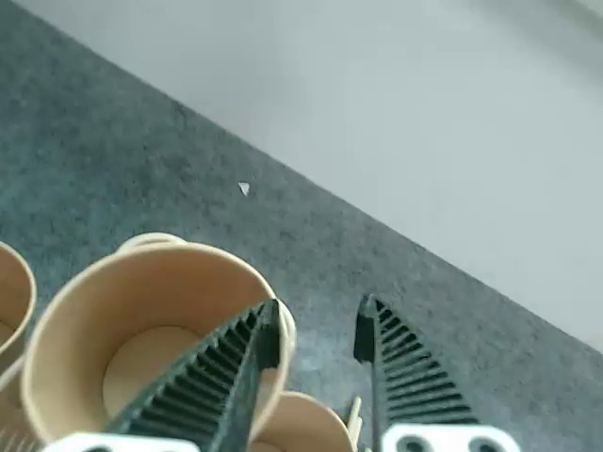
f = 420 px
The estimated depth of the pale wall seen at (x=424, y=113) from the camera is 314 mm.
From the look of it, the surface at (x=5, y=69) is 362 mm from the camera.
The surface at (x=332, y=120) is at a depth of 353 mm.
The pale wall seen at (x=424, y=113) and the surface at (x=476, y=272) are 183 mm apart.
